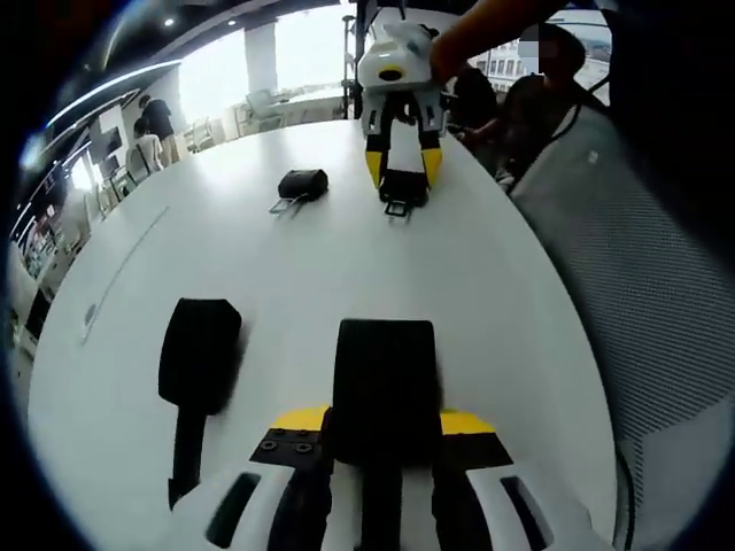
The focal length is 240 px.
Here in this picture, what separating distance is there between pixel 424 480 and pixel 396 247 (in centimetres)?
16.8

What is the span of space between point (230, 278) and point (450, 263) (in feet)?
0.600

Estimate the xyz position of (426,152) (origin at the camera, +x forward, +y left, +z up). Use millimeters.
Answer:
(230, -50, 155)

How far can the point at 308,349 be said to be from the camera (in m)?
0.141

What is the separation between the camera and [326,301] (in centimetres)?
16.3

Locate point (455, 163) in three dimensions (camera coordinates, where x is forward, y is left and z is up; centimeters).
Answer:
(33.0, -11.7, 20.5)

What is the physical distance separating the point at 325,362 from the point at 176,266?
203 millimetres

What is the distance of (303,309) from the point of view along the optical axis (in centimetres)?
15.9

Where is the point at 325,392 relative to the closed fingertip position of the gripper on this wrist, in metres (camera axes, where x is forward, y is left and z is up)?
(0.009, 0.034, 0.005)

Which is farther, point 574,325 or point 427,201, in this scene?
point 427,201

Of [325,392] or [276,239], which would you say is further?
[276,239]

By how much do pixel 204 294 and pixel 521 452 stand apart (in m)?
0.253

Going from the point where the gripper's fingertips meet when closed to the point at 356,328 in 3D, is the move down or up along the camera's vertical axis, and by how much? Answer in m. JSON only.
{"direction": "up", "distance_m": 0.042}

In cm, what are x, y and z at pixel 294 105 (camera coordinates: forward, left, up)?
(151.6, 73.8, 161.9)

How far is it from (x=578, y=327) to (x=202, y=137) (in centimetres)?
455.0

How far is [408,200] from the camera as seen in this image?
23.6 cm

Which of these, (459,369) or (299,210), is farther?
(299,210)

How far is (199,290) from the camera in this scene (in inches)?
6.62

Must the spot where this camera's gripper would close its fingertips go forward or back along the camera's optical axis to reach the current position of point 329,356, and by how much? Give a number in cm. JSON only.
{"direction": "forward", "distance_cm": 2.2}

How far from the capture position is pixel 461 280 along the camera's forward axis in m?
0.176

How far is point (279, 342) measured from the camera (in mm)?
142

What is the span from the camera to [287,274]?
0.178 metres

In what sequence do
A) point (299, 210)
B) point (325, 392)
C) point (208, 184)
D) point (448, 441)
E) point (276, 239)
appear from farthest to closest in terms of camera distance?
point (208, 184) > point (299, 210) > point (276, 239) > point (325, 392) > point (448, 441)

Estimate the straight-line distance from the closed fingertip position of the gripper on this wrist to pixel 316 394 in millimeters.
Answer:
40

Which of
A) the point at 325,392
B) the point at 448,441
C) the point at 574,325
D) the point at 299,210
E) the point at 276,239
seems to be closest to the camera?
the point at 448,441

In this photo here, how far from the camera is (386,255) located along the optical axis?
191 millimetres

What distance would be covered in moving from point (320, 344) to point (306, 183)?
187mm
